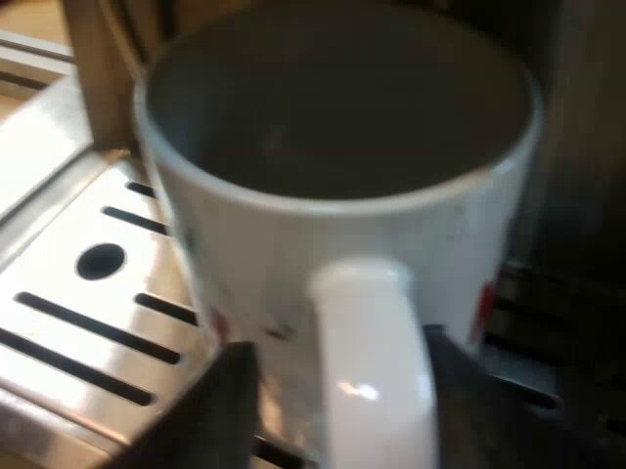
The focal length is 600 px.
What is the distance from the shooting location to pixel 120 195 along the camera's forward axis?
25.1cm

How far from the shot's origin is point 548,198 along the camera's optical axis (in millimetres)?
197

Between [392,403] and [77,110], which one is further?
[77,110]

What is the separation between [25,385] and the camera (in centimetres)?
18.9

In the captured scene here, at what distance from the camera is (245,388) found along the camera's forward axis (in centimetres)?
11.0

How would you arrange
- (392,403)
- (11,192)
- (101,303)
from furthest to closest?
(11,192), (101,303), (392,403)

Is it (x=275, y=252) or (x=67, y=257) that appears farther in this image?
(x=67, y=257)

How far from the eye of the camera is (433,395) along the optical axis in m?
0.102

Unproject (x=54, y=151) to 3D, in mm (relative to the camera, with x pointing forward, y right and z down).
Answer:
(277, -123, -43)

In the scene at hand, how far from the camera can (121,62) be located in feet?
0.798

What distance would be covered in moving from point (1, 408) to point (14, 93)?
299 millimetres

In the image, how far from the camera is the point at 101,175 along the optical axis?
0.858 ft

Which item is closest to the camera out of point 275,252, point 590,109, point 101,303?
point 275,252

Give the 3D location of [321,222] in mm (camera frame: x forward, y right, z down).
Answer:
(125, 0, -5)

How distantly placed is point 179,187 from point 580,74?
11.2 cm

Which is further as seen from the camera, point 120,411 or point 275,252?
point 120,411

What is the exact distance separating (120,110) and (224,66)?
0.289ft

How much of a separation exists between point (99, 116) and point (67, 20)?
43 millimetres

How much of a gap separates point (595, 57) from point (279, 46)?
0.095 metres

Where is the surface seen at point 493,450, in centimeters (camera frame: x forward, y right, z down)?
(8.5, 2.4, 2.9)

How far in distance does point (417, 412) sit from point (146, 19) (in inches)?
6.98

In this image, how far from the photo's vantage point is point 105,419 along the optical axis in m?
0.180

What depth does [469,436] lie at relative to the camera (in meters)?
0.091
